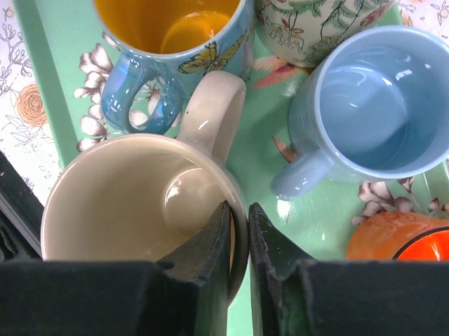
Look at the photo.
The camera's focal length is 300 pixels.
Counting sideways only, which of the blue mug located at [177, 69] or the cream mug located at [303, 27] sits farther from the left side of the frame?
Answer:
the cream mug
With the gripper at the image centre, which of its sides is less likely to bump the green tray located at [318, 220], right or left?
Answer:
left
Sorting the blue mug located at [177, 69] and the orange mug located at [403, 236] by pixel row counted from the top, largest first, which ends up first in the list: the orange mug located at [403, 236] or the blue mug located at [177, 69]?
Answer:
the orange mug
To grab the cream mug located at [303, 27], should the gripper move toward the left or right side of the image?
Answer:
right
If you removed whichever of the blue mug located at [177, 69] or the orange mug located at [403, 236] is further left in the image, which would remain?
Answer:
the orange mug
